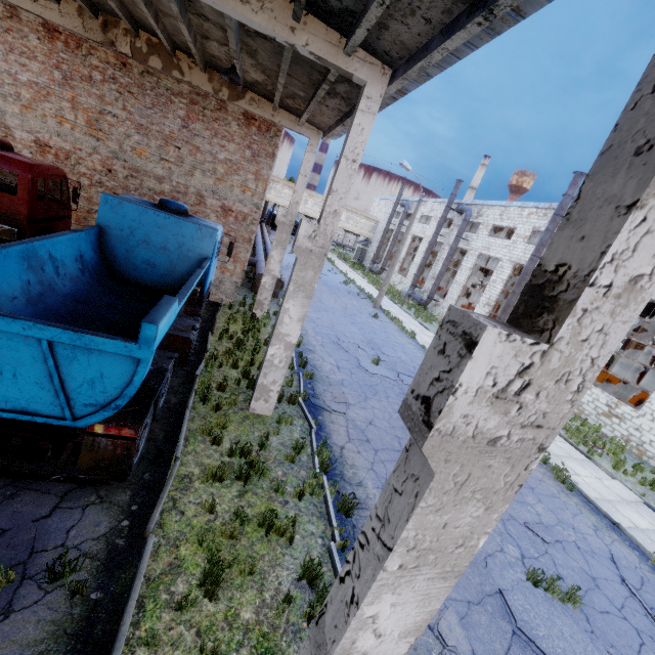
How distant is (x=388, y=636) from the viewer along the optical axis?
2184 millimetres

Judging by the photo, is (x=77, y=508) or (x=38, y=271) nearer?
(x=77, y=508)

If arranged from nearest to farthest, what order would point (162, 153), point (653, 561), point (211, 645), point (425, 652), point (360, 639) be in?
point (360, 639), point (211, 645), point (425, 652), point (653, 561), point (162, 153)

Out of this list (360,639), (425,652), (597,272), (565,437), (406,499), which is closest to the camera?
(597,272)

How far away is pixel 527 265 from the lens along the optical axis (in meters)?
22.4

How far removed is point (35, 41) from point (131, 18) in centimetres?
368

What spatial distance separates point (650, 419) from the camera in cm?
1533

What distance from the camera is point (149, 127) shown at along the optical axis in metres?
12.0

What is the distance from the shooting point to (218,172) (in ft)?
42.5

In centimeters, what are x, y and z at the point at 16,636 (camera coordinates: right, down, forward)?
(-329, 327, 347)

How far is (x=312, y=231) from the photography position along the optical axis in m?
6.96

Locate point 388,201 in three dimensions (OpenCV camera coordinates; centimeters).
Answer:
(957, -1986, 5147)

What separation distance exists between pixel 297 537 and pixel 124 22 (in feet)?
47.0

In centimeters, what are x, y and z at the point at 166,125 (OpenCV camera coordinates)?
(-593, -744, 1205)

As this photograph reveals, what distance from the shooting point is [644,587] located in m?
7.37

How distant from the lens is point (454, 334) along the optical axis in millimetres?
1572

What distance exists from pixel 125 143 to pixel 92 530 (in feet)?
42.0

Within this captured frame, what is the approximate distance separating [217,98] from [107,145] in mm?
4344

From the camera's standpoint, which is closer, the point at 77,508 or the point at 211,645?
the point at 211,645

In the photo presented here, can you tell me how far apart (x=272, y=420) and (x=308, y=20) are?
8.17 metres

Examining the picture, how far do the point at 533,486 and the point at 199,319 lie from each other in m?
10.8

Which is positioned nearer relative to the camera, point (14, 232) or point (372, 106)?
point (372, 106)

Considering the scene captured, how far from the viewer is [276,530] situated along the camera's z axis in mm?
5504
